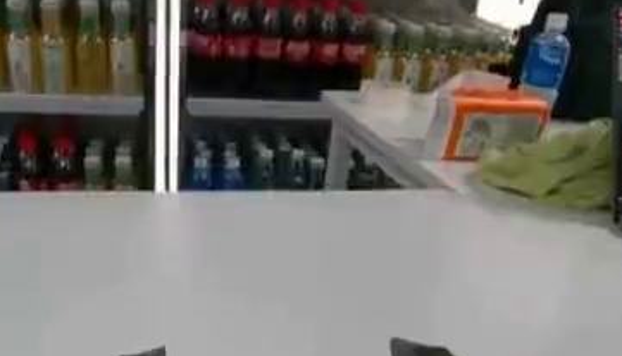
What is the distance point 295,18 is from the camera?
1358mm

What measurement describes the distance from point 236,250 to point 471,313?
0.202 metres

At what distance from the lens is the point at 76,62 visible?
49.17 inches

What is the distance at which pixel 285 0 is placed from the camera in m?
1.416

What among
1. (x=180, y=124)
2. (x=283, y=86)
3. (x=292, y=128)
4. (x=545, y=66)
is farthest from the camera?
(x=292, y=128)

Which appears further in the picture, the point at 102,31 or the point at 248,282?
the point at 102,31

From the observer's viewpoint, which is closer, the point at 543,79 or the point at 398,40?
the point at 543,79

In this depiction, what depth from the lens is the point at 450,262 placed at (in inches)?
20.87

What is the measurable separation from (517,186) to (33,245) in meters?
0.560

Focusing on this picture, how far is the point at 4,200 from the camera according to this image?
0.535 metres

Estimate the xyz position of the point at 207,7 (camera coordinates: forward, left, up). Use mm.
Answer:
(1297, 233, 376)

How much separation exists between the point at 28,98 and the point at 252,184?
1.788 ft

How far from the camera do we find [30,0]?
47.83 inches

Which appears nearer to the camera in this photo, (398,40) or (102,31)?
(102,31)

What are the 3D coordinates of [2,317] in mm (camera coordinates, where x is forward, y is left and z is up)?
(362, 209, -94)

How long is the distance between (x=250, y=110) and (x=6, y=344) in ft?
3.448

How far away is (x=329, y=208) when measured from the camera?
0.619 meters

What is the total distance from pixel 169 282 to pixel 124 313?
0.053 m

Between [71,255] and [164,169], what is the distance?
82.1 cm

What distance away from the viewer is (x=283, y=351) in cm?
37.1

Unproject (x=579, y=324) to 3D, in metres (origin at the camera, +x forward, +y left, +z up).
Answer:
(0.454, -0.211, -0.116)

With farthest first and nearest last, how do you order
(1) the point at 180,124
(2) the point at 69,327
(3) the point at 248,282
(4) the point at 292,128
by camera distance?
(4) the point at 292,128 > (1) the point at 180,124 > (3) the point at 248,282 > (2) the point at 69,327

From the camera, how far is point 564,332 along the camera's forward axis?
0.440m
